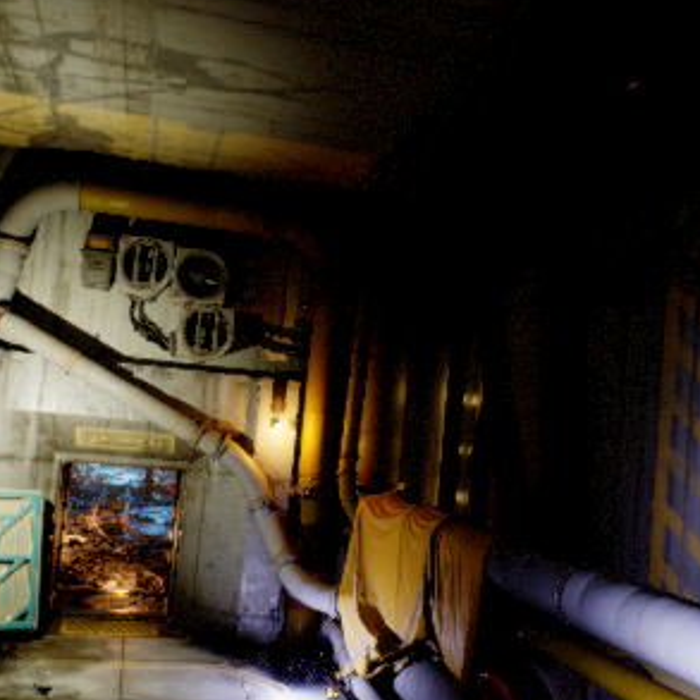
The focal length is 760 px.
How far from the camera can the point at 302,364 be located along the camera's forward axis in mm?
12443

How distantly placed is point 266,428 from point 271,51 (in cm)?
574

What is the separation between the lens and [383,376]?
1182 centimetres

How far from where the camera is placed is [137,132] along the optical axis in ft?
34.5

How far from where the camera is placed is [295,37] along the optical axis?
7.68 meters

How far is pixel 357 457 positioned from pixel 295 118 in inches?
189

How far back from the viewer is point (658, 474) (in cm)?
708

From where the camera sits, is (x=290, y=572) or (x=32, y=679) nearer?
(x=32, y=679)

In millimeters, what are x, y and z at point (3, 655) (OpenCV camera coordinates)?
(-4519, 3988, 9498)

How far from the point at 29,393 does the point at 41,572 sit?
2796mm

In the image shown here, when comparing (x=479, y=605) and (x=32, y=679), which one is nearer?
(x=479, y=605)

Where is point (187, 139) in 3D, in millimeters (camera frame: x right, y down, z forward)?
(-2289, -2903, 10642)

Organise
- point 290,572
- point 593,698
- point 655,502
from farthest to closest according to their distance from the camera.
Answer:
point 290,572
point 655,502
point 593,698

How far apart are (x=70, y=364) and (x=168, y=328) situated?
1682 millimetres

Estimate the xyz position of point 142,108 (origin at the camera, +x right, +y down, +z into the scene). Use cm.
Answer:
(-266, -304, 968)

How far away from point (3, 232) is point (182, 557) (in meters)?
5.62

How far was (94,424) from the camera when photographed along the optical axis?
1129cm

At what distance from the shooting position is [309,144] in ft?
34.4

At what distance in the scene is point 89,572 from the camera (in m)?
14.1

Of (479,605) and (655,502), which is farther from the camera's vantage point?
(479,605)

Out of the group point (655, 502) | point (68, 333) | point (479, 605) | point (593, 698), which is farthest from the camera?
point (68, 333)

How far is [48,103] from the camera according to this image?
9.73 meters

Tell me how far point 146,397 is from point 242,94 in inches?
180
